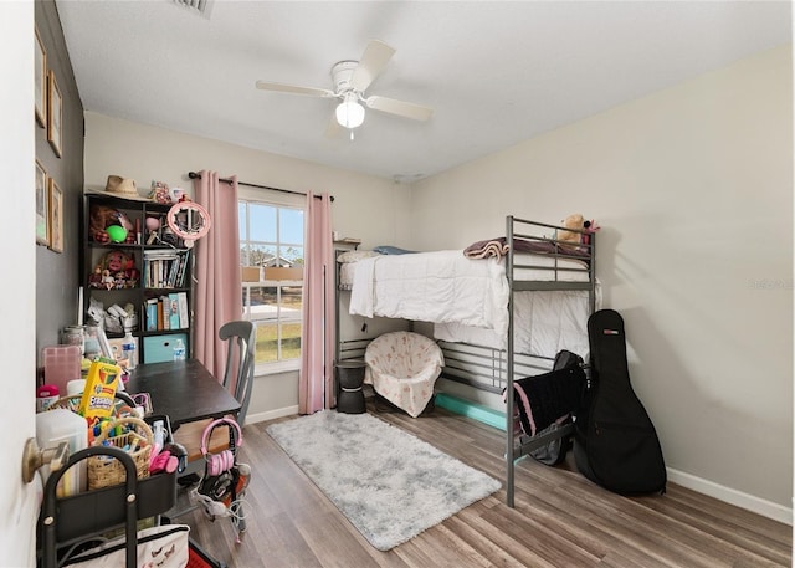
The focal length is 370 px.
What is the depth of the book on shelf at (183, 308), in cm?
278.1
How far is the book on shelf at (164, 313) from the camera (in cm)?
271.3
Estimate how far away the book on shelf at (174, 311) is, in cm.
274.0
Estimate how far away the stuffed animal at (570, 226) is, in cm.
264.1
